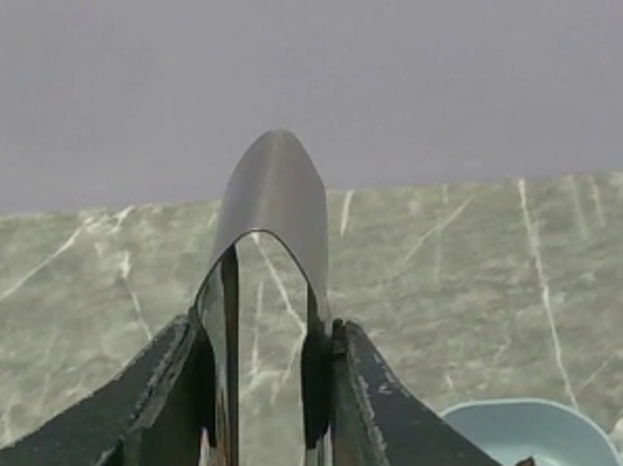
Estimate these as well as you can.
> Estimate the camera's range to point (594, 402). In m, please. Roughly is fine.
I'd estimate 0.50 m.
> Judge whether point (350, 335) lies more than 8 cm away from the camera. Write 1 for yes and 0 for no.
1
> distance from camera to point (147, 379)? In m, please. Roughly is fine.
Estimated at 0.11 m.
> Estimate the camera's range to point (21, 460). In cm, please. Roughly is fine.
8 cm, roughly.
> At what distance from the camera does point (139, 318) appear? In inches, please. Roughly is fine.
21 in or so.
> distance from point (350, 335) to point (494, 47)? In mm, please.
That's roughly 539 mm.
